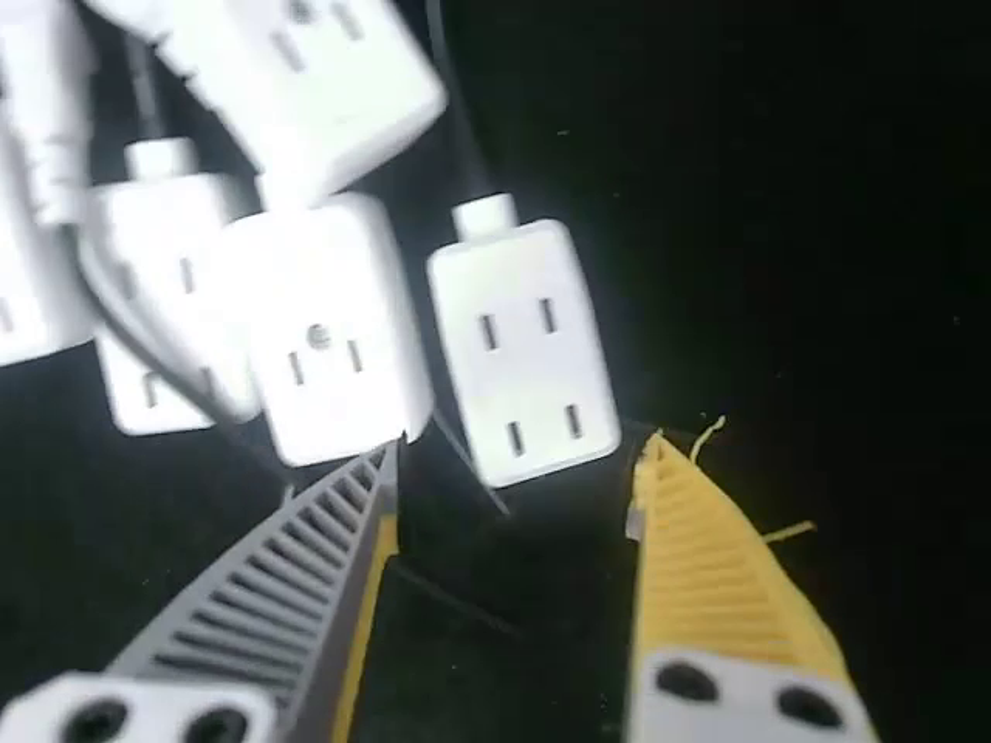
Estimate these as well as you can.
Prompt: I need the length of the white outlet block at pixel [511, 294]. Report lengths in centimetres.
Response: I'd put the white outlet block at pixel [511, 294] at 5.7cm.

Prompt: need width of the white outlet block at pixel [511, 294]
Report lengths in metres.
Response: My estimate is 0.029m.

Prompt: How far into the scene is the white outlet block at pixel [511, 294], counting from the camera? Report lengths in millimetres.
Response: 136mm.

